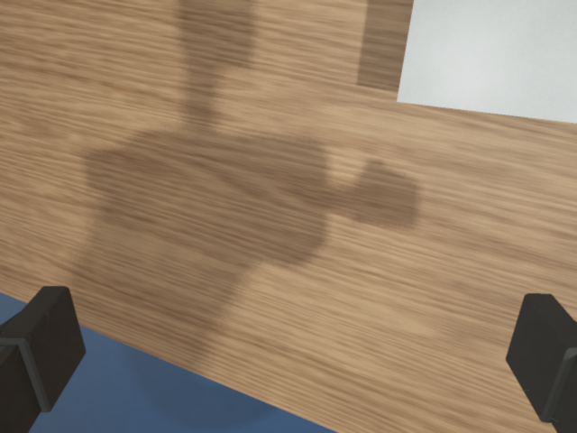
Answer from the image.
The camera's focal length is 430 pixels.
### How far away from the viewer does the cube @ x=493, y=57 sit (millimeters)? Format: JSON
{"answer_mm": 143}

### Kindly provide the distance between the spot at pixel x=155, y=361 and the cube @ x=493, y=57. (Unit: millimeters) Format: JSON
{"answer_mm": 1727}

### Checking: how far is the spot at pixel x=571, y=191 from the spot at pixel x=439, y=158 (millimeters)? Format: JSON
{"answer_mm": 60}

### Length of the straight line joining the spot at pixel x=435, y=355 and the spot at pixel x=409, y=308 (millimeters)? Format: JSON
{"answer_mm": 32}

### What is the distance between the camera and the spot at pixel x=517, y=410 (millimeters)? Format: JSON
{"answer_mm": 241}

